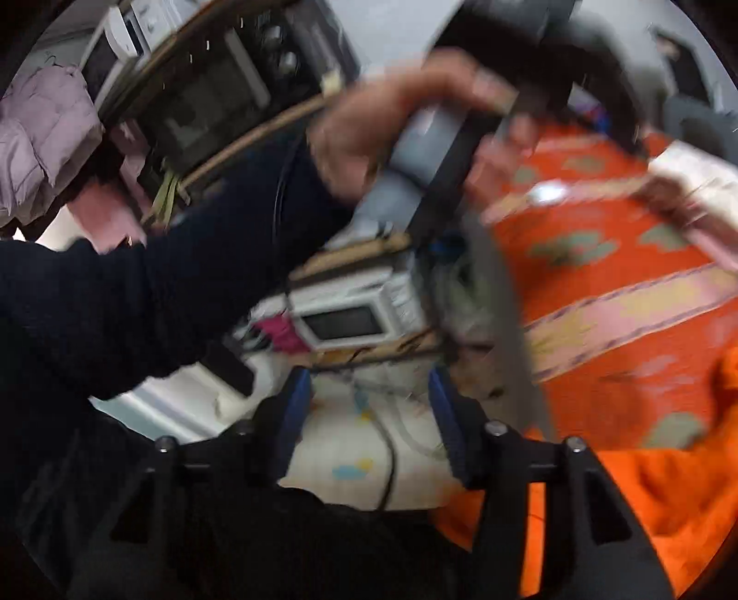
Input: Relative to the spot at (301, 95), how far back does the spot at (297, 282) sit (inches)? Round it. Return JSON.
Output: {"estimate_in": 15}
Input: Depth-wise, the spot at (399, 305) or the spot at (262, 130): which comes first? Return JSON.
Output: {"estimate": "spot at (262, 130)"}
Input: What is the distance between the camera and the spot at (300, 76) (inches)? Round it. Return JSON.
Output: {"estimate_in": 17}
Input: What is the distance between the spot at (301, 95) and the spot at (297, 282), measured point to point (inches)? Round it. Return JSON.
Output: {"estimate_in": 21}
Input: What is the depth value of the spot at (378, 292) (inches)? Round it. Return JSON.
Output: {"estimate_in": 32}
